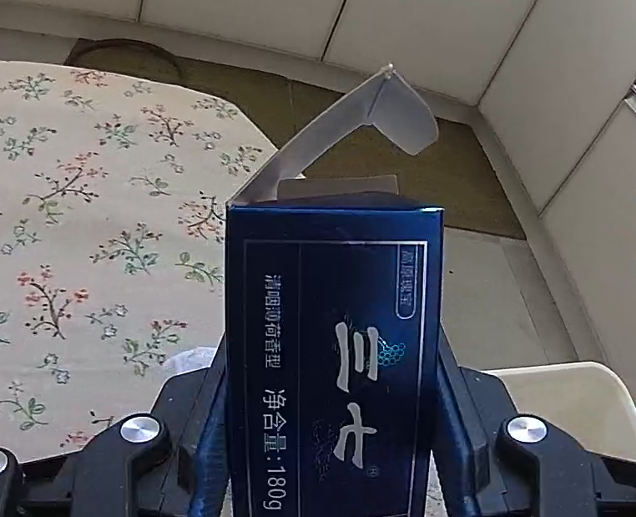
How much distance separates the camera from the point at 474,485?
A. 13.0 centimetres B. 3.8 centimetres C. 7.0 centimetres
C
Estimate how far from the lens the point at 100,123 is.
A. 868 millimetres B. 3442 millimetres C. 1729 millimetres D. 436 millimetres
D
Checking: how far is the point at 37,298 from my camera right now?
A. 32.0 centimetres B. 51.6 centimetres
A
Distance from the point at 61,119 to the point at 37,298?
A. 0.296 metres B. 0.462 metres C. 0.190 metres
C
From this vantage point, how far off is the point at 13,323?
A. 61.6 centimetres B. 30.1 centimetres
B
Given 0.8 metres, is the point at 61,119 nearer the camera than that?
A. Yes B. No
A
